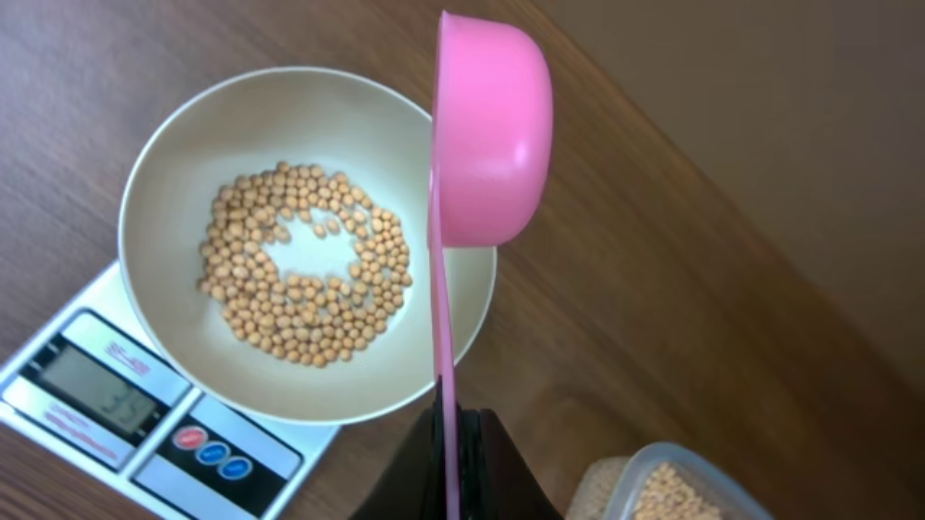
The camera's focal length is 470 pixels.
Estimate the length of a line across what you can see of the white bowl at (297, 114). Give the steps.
Real size ≈ 15.9 cm
Edge pixels: (274, 70), (276, 418)
Size in pixels = √((276 - 274)² + (418 - 70)²) = 348 px
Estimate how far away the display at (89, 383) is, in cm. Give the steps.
Real size ≈ 5.1 cm
Edge pixels: (53, 360), (143, 419)
Size in pixels = √((143 - 53)² + (419 - 360)²) = 108 px
Depth = focal length · real size / size in pixels = 470 · 5.1 / 108 = 22.2 cm
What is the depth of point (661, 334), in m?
0.418
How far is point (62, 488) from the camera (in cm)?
23.5
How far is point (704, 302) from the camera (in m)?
0.449
